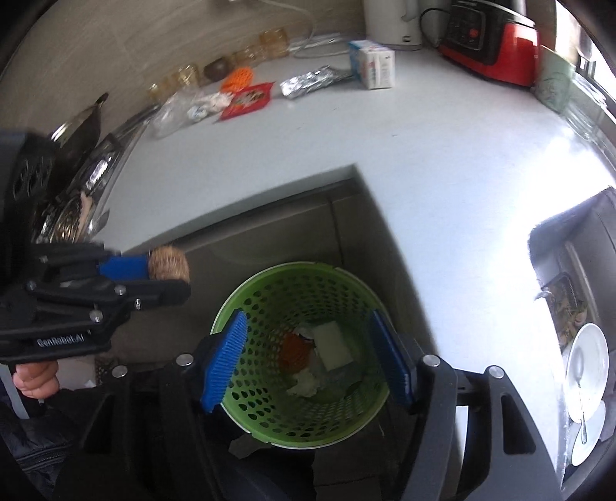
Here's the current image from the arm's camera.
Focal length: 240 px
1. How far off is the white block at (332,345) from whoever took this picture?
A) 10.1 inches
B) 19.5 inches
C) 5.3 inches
B
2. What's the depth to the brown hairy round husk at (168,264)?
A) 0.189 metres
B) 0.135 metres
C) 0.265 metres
B
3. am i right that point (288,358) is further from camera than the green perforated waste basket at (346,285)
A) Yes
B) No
A
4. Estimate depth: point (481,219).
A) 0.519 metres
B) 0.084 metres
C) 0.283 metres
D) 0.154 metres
D
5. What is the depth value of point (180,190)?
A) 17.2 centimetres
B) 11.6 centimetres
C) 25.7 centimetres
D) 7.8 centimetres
C
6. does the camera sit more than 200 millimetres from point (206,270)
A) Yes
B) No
A
